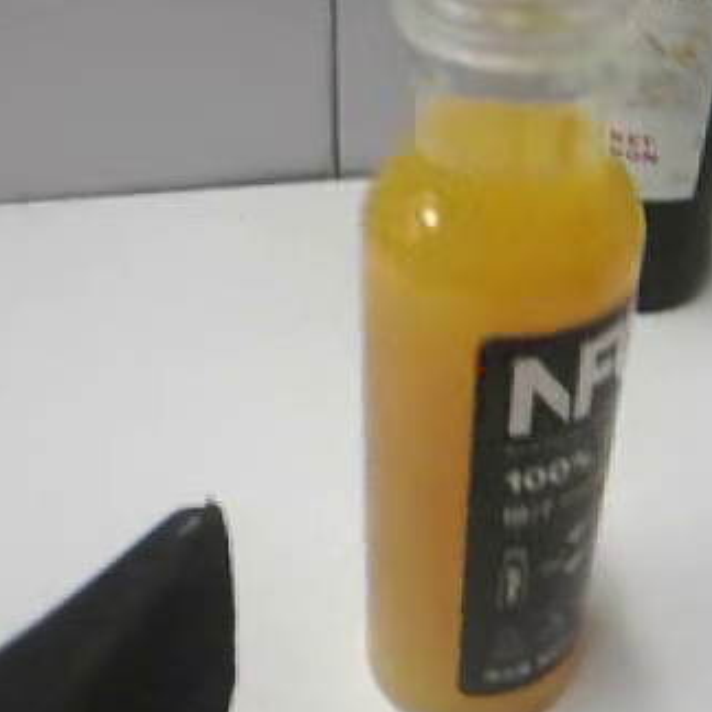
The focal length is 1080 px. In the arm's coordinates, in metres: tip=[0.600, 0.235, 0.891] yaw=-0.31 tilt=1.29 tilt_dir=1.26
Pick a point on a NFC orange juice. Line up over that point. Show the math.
NFC orange juice: at (502, 401)
Going straight down, the gripper lands: below the picture
Offset right in the picture ≈ -0.001 m
Offset up in the picture ≈ 0.074 m
Picture right, in the arm's axes = (cos(yaw), sin(yaw)) = (cos(-0.31), sin(-0.31)) = (0.952, -0.305)
Picture up, in the arm's axes = (-sin(yaw), cos(yaw)) = (0.305, 0.952)
Move = offset right · picture right + offset up · picture up = -0.001 · (0.952, -0.305) + 0.074 · (0.305, 0.952) = (0.022, 0.071) m
New position = tip + move = (0.600, 0.235) + (0.022, 0.071) = (0.622, 0.306) m
Distance to move = √(0.022² + 0.071²) = 0.074 m
Lined up to begin with (within 0.02 m)? 0.074 ≥ 0.02, so no
